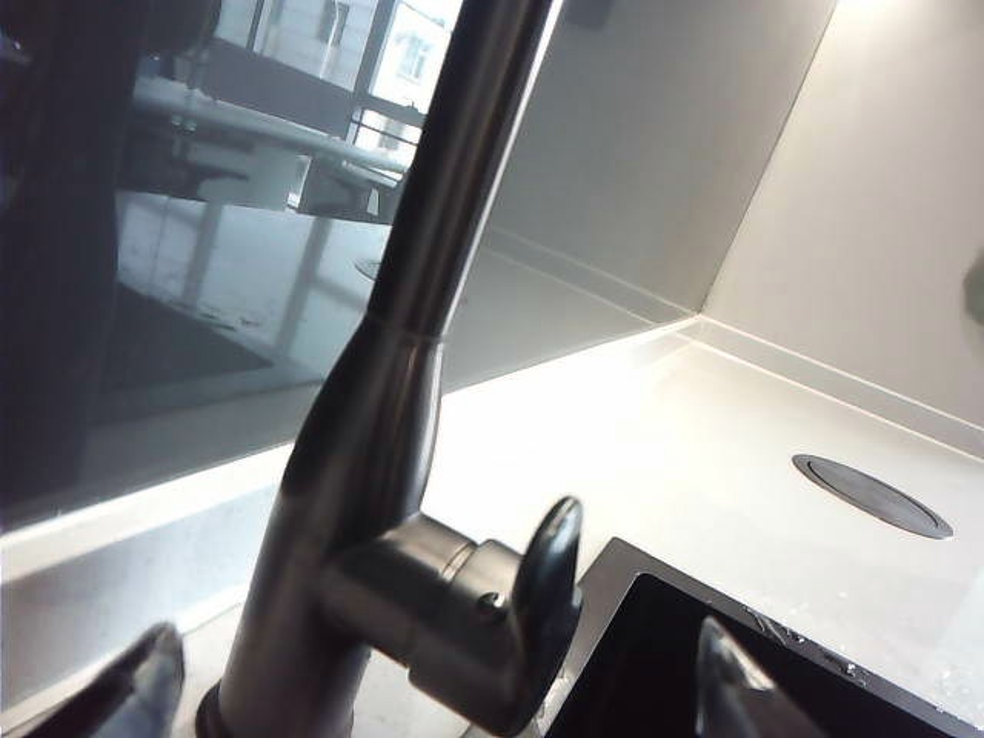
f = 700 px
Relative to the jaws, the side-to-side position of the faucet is 1.2 inches to the left.
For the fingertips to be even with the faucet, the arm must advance 2.9 inches.
